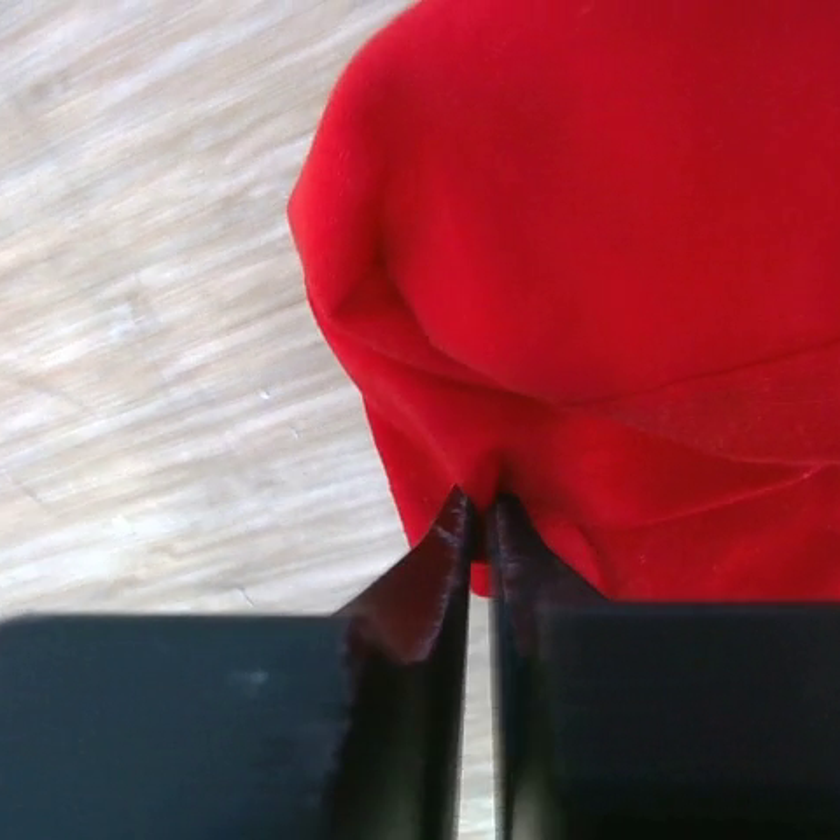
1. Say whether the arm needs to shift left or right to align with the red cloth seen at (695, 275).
Right
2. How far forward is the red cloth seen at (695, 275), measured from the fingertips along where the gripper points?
About 3.0 cm
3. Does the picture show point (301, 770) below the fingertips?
Yes
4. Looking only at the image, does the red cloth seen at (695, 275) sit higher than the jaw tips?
Yes
